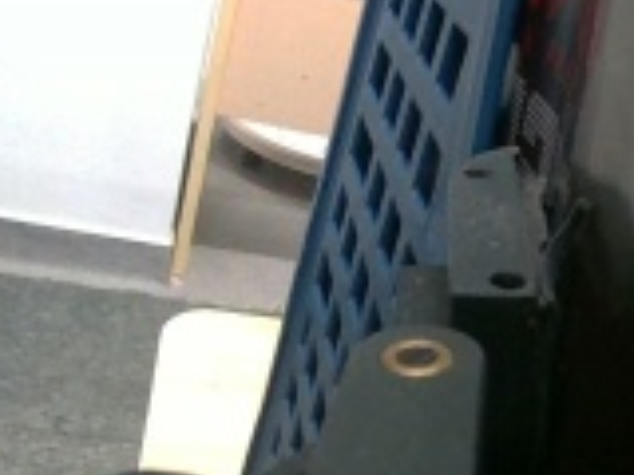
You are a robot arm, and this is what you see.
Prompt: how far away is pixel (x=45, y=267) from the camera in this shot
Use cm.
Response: Approximately 157.6cm.

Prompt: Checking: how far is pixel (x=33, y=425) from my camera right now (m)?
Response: The camera is 1.232m from pixel (x=33, y=425).

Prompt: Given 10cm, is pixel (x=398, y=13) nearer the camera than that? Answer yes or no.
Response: No.

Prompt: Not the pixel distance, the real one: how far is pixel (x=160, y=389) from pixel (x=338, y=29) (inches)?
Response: The distance is about 45.2in.

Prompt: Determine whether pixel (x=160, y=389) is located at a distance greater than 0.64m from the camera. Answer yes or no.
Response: No.

